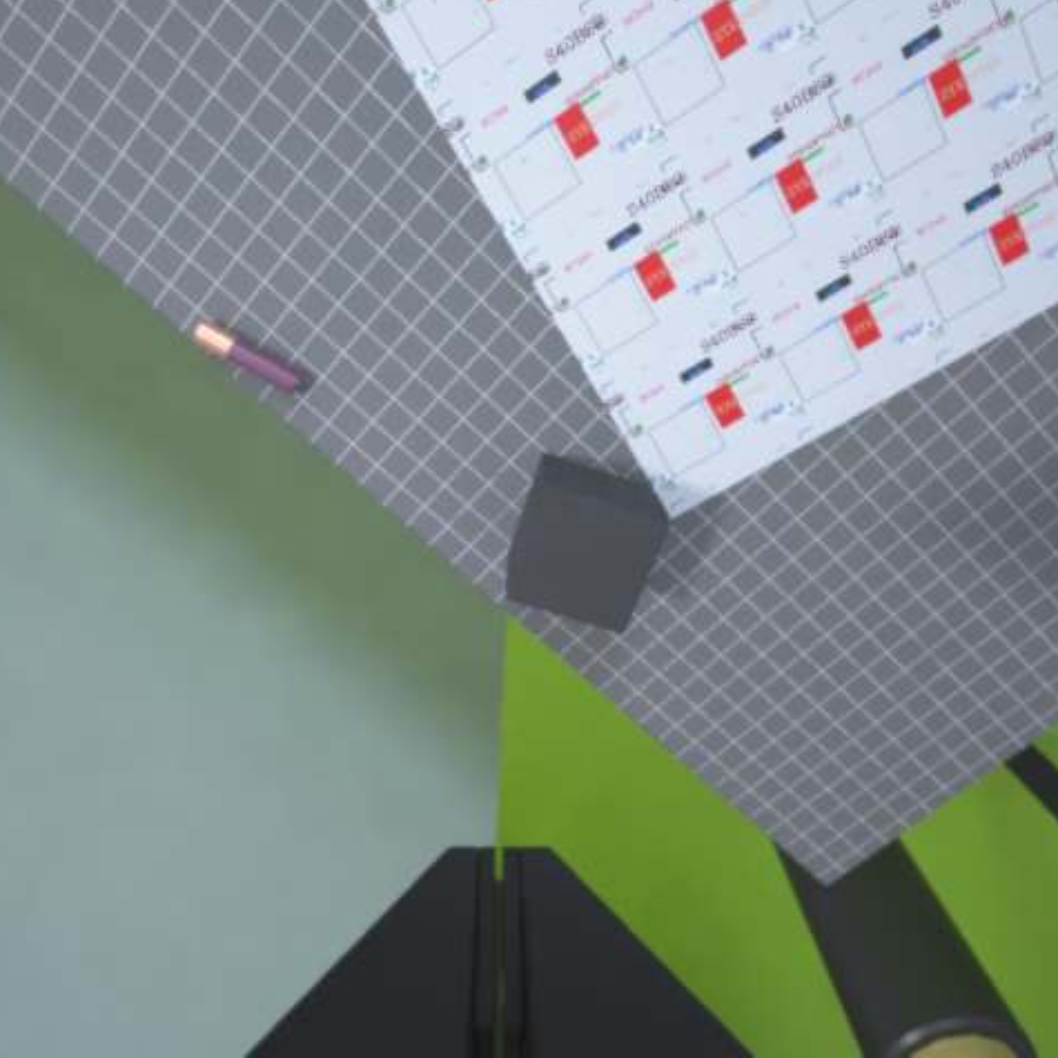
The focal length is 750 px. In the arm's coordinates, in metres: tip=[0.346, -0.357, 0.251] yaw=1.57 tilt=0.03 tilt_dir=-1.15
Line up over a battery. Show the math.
Battery: pixel (248, 357)
Where the gripper would land: (517, 441)
Offset right in the image ≈ -0.111 m
Offset up in the image ≈ 0.036 m
Image right, in the arm's axes = (cos(yaw), sin(yaw)) = (cos(1.57), sin(1.57)) = (0.001, 1.000)
Image up, in the arm's axes = (-sin(yaw), cos(yaw)) = (-1.000, 0.001)
Move = offset right · image right + offset up · image up = -0.111 · (0.001, 1.000) + 0.036 · (-1.000, 0.001) = (-0.036, -0.111) m
Goal = tip + move = (0.346, -0.357) + (-0.036, -0.111) = (0.310, -0.468) m
Distance to move = √((-0.036)² + (-0.111)²) = 0.117 m
Lined up before the move (within 0.02 m)? 0.117 ≥ 0.02, so no
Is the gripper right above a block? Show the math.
Block: pixel (584, 544)
Where the gripper would land: (517, 441)
Offset right in the image ≈ 0.027 m
Offset up in the image ≈ -0.029 m
Image right, in the arm's axes = (cos(yaw), sin(yaw)) = (cos(1.57), sin(1.57)) = (0.001, 1.000)
Image up, in the arm's axes = (-sin(yaw), cos(yaw)) = (-1.000, 0.001)
Move = offset right · image right + offset up · image up = 0.027 · (0.001, 1.000) + (-0.029) · (-1.000, 0.001) = (0.029, 0.027) m
Goal = tip + move = (0.346, -0.357) + (0.029, 0.027) = (0.375, -0.330) m
Distance to move = √(0.029² + 0.027²) = 0.040 m
Lined up (within 0.02 m)? 0.040 ≥ 0.02, so no
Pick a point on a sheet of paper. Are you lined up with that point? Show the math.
Sheet of paper: pixel (771, 190)
Where the gripper would land: (517, 441)
Offset right in the image ≈ 0.098 m
Offset up in the image ≈ 0.101 m
Image right, in the arm's axes = (cos(yaw), sin(yaw)) = (cos(1.57), sin(1.57)) = (0.001, 1.000)
Image up, in the arm's axes = (-sin(yaw), cos(yaw)) = (-1.000, 0.001)
Move = offset right · image right + offset up · image up = 0.098 · (0.001, 1.000) + 0.101 · (-1.000, 0.001) = (-0.101, 0.098) m
Goal = tip + move = (0.346, -0.357) + (-0.101, 0.098) = (0.245, -0.259) m
Distance to move = √((-0.101)² + 0.098²) = 0.141 m
Lined up (within 0.02 m)? 0.141 ≥ 0.02, so no
